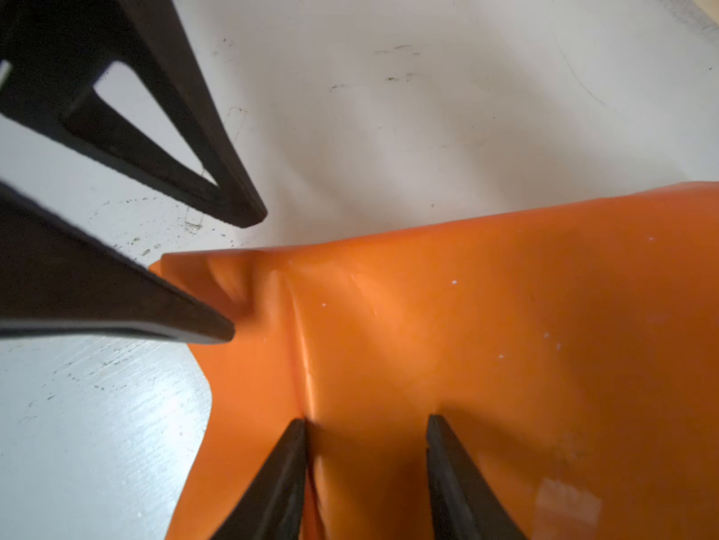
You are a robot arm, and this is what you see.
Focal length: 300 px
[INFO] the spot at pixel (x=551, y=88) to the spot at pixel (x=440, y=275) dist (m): 0.210
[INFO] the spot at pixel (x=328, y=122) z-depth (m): 0.211
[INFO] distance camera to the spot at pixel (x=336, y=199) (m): 0.196
